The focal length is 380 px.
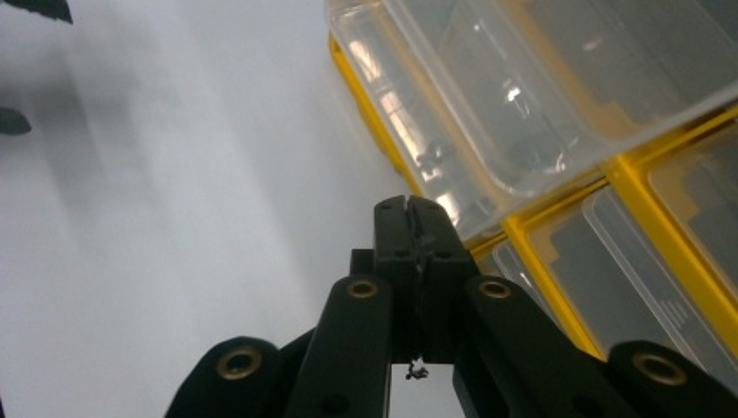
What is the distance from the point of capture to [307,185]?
1.206ft

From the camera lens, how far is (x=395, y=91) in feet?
1.007

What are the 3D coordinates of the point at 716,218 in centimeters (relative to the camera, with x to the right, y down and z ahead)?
(13.0, 0.4, 14.1)

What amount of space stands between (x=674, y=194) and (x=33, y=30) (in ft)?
1.805

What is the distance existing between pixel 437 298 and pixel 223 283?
29.1 centimetres

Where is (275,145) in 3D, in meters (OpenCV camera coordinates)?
(-0.092, -0.063, 0.377)

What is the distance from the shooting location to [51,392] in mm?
288

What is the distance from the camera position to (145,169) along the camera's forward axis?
1.160 ft

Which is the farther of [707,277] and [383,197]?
[383,197]

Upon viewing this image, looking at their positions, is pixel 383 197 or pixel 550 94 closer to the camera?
pixel 550 94

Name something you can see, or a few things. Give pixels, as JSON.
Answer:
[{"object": "clear drawer", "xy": [486, 112]}]

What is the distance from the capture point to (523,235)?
9.69 inches

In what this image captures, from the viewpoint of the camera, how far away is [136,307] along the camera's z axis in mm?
315

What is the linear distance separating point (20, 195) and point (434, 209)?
39.6cm

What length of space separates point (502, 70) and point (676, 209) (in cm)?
10.7

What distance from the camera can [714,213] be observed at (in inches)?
5.53

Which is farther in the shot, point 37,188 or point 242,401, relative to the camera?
point 37,188

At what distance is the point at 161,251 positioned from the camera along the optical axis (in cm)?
33.2
